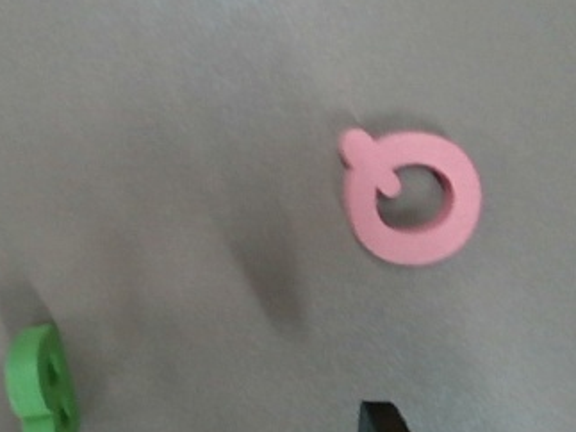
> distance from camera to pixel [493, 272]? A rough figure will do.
Approx. 19 cm.
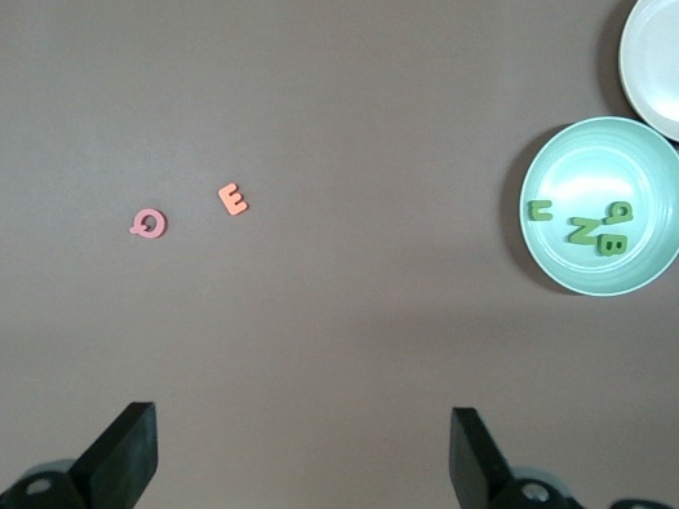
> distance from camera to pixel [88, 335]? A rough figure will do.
Approx. 56 cm.
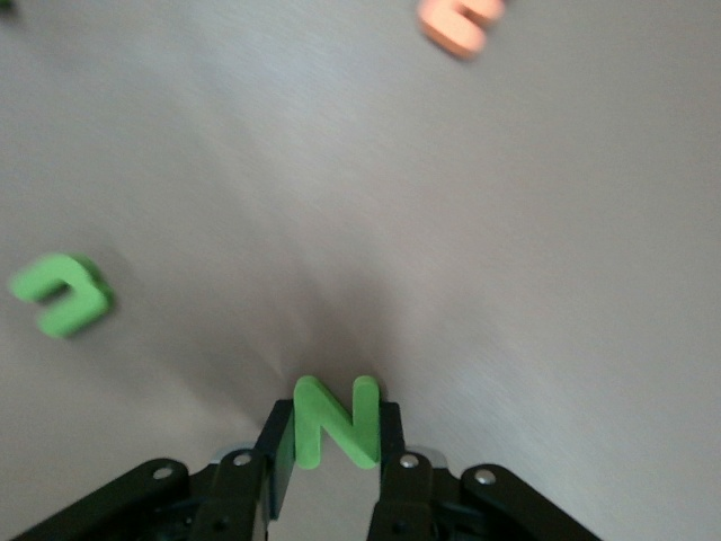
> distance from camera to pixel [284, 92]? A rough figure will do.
Approx. 15 cm.
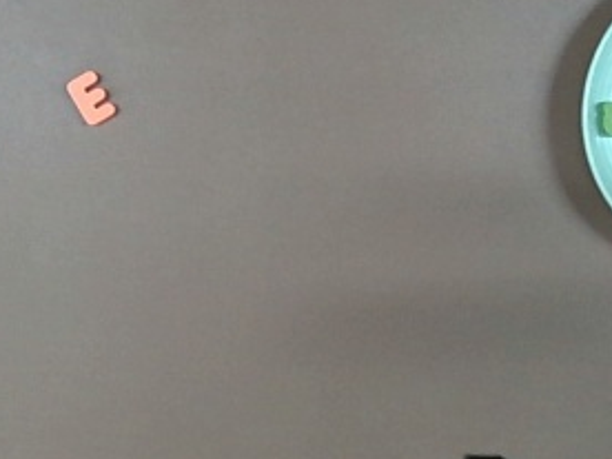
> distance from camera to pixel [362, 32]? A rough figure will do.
Approx. 56 cm.
